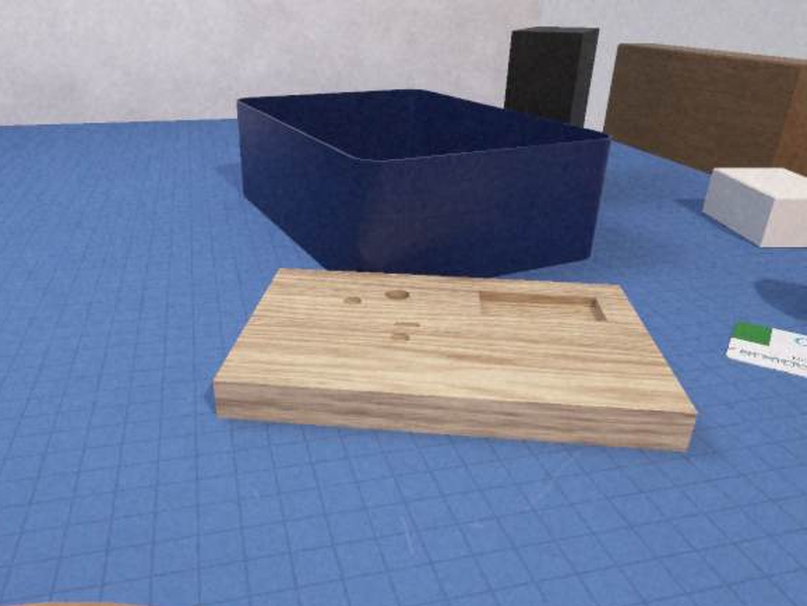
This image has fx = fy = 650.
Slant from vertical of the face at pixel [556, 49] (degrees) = 0
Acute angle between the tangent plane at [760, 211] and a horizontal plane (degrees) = 90
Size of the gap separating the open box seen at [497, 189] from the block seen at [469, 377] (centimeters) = 0.7
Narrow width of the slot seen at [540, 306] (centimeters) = 3.1
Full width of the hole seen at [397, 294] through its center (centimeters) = 1.5
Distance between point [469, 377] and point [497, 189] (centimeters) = 17.8
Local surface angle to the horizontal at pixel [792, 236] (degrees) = 90
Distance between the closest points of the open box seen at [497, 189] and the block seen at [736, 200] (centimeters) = 14.0
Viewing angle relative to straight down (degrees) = 65
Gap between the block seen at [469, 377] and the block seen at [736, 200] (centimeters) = 20.2
